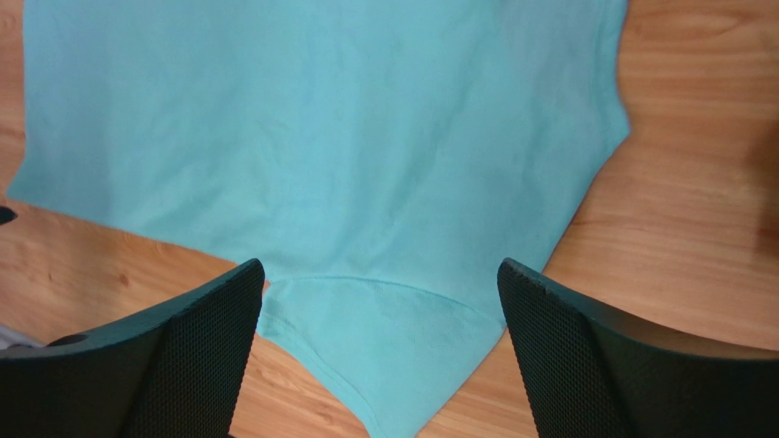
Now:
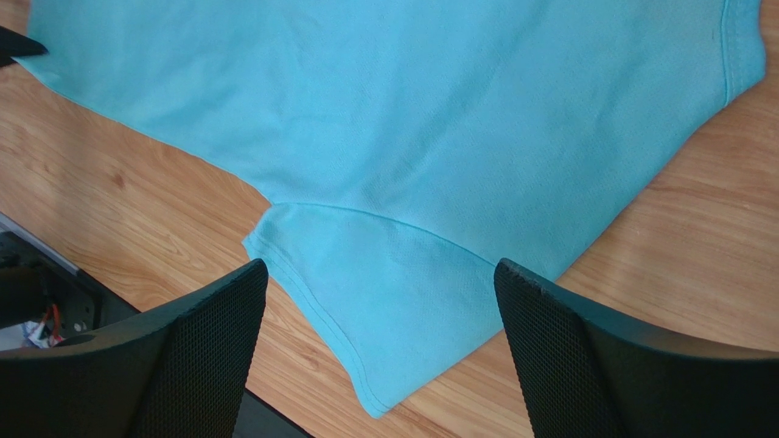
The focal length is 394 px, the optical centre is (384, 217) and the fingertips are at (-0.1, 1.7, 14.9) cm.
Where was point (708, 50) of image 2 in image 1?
[588, 117]
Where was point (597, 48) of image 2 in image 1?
[510, 123]
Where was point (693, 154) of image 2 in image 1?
[597, 194]
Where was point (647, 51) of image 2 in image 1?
[546, 121]
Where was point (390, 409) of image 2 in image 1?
out of view
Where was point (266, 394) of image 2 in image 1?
out of view
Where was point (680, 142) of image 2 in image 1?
[585, 186]
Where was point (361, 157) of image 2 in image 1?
[341, 231]
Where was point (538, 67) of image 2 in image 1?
[469, 142]
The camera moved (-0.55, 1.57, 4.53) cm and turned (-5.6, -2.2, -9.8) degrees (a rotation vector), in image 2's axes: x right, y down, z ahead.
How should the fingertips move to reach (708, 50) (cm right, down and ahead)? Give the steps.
Match in image 1: (588, 117)
Lens distortion: small
Corrected for the turn = (588, 117) rotated by (5.6, 2.2, 9.8) degrees = (631, 112)
Shift in x = 631 - 708 = -77 px
Pixels from centre = 631 - 384 = 247 px
Depth = (focal length * move right - pixels from centre * move ahead) / shift = (394 * (-0.55) - 247 * 4.53) / (-77) = (-216.7 - 1118.91) / (-77) = -1335.61 / (-77) = 17.3 cm
Right of the camera: about 14.4 cm
Down from the camera: about -7.5 cm
Offset = (right, down, depth) - fingertips = (14.4, -7.5, 17.3) - (-0.1, 1.7, 14.9) = (14.5, -9.2, 2.4) cm
Would closing now pinch that exact spot? no
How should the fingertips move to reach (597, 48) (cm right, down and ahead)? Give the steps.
Match in image 1: (510, 123)
Lens distortion: small
Corrected for the turn = (510, 123) rotated by (5.6, 2.2, 9.8) degrees = (549, 105)
Shift in y = 105 - 48 = 57 px
Pixels from centre = 105 - 217 = -112 px
Depth = (focal length * move down - pixels from centre * move ahead) / shift = (394 * 1.57 - (-112) * 4.53) / 57 = (618.58 - (-507.36)) / 57 = 1125.94 / 57 = 19.8 cm
Right of the camera = (x - centre x) * depth / focal length = (597 - 384) * 19.8 / 394 = 10.7 cm
Down from the camera = (y - centre y) * depth / focal length = (48 - 217) * 19.8 / 394 = -8.5 cm
Offset = (right, down, depth) - fingertips = (10.7, -8.5, 19.8) - (-0.1, 1.7, 14.9) = (10.8, -10.2, 4.9) cm
Would closing now pinch that exact spot? no
